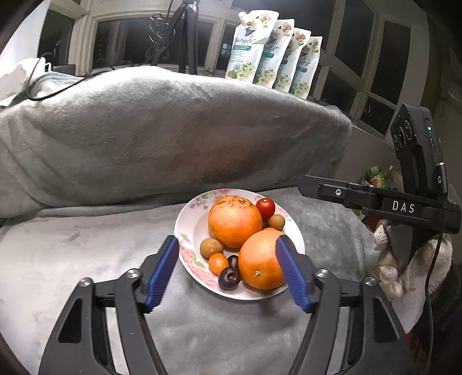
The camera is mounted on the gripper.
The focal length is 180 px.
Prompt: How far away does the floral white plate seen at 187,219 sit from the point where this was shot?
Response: roughly 0.236 m

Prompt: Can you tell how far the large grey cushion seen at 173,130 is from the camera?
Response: roughly 0.198 m

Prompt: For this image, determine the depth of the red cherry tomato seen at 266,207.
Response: roughly 0.256 m

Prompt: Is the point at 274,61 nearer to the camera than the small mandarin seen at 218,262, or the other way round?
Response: the small mandarin seen at 218,262

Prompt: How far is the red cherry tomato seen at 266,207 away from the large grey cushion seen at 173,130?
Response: roughly 0.167 m

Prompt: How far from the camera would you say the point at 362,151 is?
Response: roughly 0.468 m

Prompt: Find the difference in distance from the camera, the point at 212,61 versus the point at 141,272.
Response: roughly 0.696 m

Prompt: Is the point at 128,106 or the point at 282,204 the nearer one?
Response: the point at 128,106

